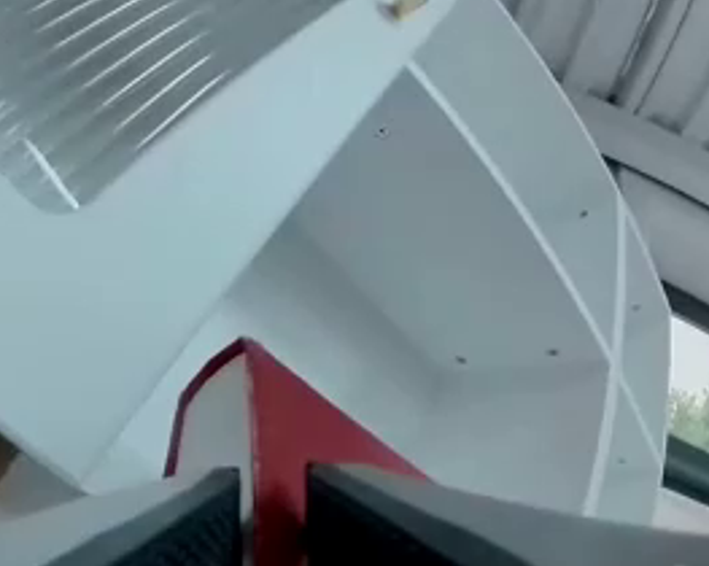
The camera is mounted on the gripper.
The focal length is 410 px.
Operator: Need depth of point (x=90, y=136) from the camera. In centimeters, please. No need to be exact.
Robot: 12
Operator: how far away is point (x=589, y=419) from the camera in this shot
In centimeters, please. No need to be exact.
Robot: 41
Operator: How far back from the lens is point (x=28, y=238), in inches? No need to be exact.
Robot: 4
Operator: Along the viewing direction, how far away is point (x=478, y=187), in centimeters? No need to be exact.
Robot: 35
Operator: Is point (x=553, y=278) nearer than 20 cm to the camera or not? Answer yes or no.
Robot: No
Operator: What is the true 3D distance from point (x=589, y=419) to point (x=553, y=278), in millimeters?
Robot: 160
